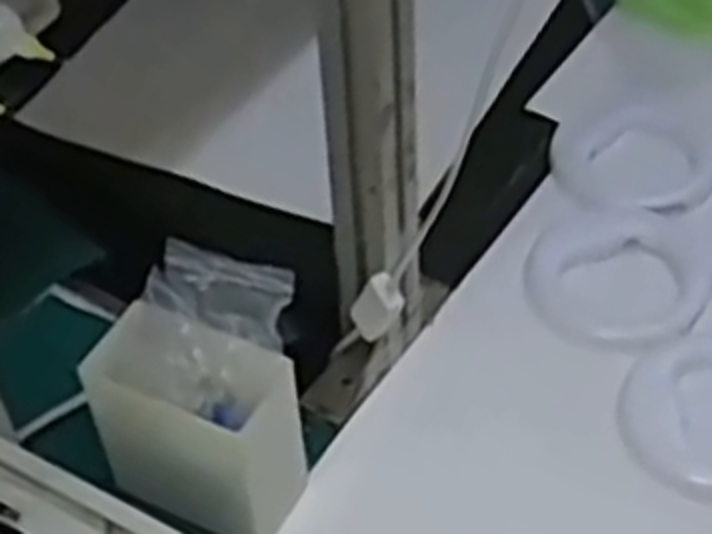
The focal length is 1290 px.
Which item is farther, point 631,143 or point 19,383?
point 631,143

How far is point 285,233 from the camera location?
1067mm

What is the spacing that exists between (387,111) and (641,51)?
1.597 ft

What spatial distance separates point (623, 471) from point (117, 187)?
492mm

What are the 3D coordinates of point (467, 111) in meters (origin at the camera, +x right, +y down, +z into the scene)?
(0.090, -0.126, 1.039)

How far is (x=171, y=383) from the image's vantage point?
0.74 metres

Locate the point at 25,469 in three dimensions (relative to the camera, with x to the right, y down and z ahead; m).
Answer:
(-0.171, 0.104, 0.677)

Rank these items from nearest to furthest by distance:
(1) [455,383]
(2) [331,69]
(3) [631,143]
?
(2) [331,69] < (1) [455,383] < (3) [631,143]

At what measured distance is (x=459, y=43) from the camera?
3.638ft

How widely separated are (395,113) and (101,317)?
339 mm

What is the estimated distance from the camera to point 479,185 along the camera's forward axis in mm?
1043

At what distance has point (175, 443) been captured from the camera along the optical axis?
76.6cm

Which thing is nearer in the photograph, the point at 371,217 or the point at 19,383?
the point at 371,217

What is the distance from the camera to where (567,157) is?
106.7cm

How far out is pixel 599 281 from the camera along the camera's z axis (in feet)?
3.16

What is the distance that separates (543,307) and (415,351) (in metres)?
0.10

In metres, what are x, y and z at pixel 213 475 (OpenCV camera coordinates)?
(-0.085, 0.124, 0.778)

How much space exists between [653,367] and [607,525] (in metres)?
0.12

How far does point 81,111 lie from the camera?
3.576 feet

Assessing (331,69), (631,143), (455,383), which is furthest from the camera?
(631,143)

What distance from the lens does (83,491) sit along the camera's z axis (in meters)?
0.67

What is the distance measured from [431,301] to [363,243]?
11.6 cm
